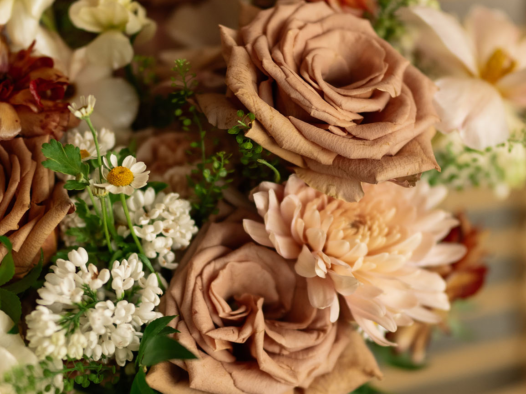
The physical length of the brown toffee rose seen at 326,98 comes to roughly 79 millimetres.
